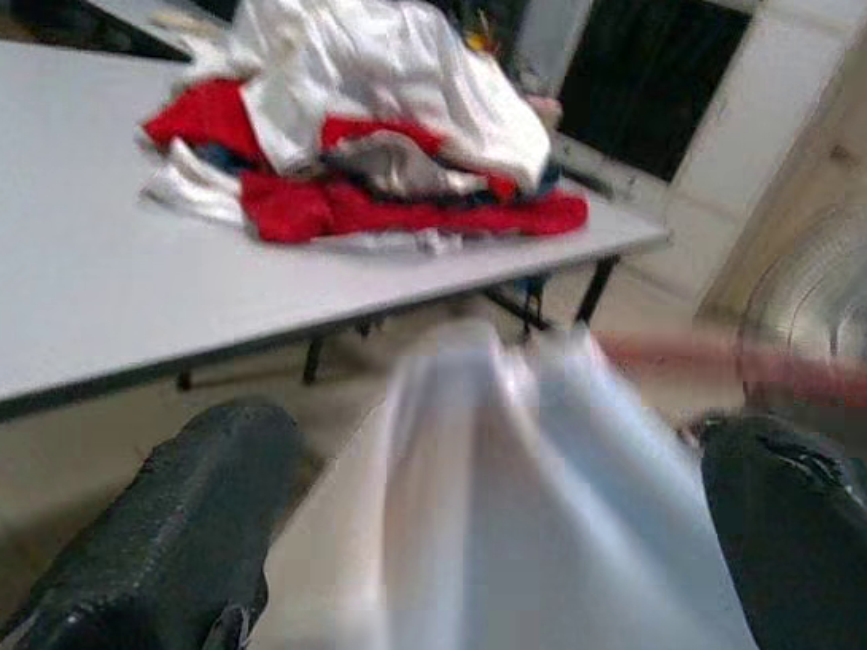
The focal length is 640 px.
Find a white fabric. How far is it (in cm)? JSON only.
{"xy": [379, 59], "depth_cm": 63.1}
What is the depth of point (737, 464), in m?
0.089
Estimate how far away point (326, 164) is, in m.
0.633
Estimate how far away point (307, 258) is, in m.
0.547
